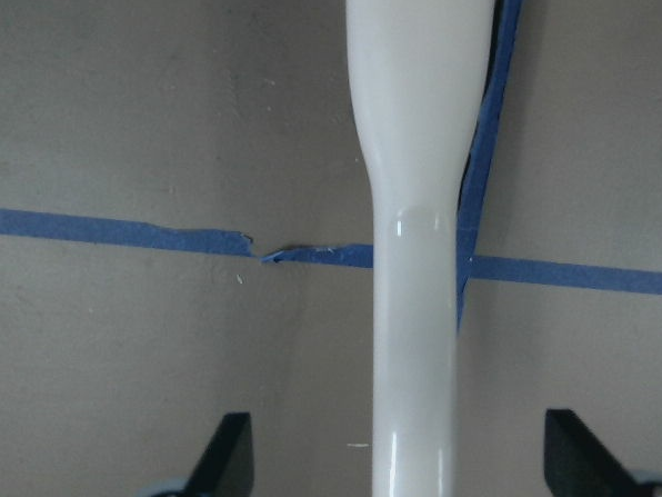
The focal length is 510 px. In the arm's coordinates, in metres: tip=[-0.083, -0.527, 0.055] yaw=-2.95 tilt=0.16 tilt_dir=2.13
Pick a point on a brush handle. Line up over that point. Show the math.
Brush handle: at (418, 25)
Where the gripper would land: (396, 428)
Offset right in the picture ≈ 0.005 m
Offset up in the picture ≈ 0.117 m
Picture right, in the arm's axes = (cos(yaw), sin(yaw)) = (cos(-2.95), sin(-2.95)) = (-0.982, -0.190)
Picture up, in the arm's axes = (-sin(yaw), cos(yaw)) = (0.190, -0.982)
Move = offset right × picture right + offset up × picture up = 0.005 × (-0.982, -0.190) + 0.117 × (0.190, -0.982) = (0.017, -0.116) m
New position = tip + move = (-0.083, -0.527) + (0.017, -0.116) = (-0.066, -0.643) m
Length of the move = √(0.017² + (-0.116)²) = 0.117 m
Lined up already (within 0.02 m)? 0.117 ≥ 0.02, so no
